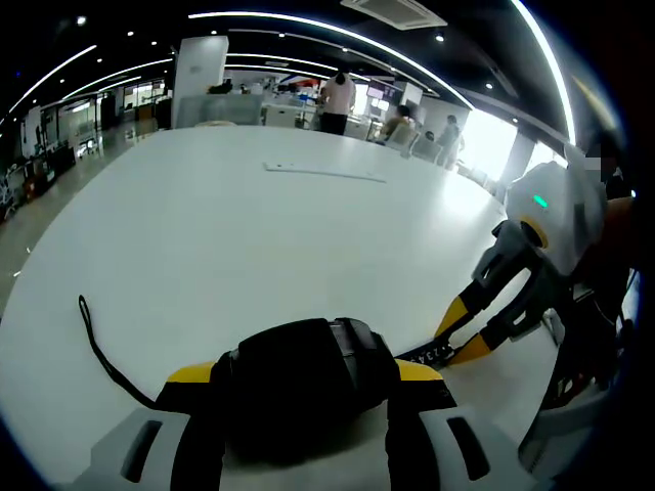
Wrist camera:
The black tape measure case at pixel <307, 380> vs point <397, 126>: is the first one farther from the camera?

Nope

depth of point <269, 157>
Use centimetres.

46.8 cm

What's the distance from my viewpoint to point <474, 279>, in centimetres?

16.2 cm

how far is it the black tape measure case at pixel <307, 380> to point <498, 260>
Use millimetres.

188 mm

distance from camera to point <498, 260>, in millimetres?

142 mm

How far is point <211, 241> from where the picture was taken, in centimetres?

21.8 cm

